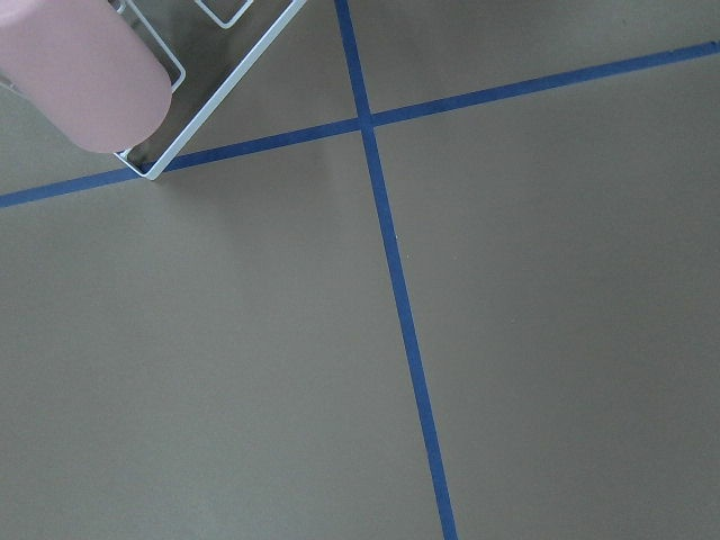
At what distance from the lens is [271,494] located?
398 millimetres

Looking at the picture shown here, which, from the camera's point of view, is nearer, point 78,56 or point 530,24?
point 78,56

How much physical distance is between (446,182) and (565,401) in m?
0.186

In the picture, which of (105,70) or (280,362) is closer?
(105,70)

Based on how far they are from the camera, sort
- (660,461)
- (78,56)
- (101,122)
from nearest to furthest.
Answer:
(78,56) → (101,122) → (660,461)

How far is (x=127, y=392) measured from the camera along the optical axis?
0.404 m

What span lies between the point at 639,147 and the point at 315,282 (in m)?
0.263

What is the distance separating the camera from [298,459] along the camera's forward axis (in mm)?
398

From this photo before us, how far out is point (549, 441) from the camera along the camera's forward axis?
1.279 ft

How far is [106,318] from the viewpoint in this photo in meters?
0.406

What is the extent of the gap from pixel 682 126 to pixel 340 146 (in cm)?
25.6

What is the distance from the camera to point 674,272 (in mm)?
387

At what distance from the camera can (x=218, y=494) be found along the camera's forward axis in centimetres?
40.0

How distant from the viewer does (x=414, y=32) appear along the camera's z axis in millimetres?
398

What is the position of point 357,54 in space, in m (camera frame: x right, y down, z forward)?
(-0.002, -0.167, 0.399)

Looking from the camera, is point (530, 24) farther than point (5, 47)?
Yes

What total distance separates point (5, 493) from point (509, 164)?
467 mm

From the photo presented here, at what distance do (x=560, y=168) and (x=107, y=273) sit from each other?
1.170 ft

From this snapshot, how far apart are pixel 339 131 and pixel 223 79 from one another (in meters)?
0.098

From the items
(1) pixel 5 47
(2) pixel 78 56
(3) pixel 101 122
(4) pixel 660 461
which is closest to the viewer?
(1) pixel 5 47

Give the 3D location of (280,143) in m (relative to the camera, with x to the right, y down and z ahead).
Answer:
(-0.061, -0.099, 0.401)

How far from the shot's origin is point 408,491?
1.292 ft

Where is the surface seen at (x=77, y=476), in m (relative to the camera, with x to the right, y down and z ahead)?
(-0.220, 0.159, 0.405)
